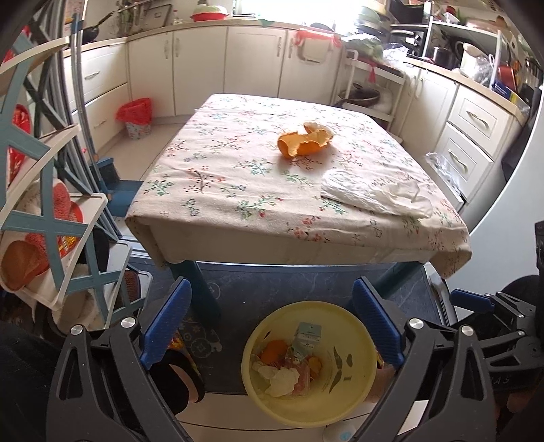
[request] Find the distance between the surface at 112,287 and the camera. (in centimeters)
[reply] 35.6 centimeters.
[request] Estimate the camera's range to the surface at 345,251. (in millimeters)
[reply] 231 millimeters.
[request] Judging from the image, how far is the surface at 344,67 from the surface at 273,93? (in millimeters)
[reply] 522 millimeters.
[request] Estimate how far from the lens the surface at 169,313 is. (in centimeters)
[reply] 8.1 centimeters.
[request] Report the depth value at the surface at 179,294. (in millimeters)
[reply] 94 millimeters.
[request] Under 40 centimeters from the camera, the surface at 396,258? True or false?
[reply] True.
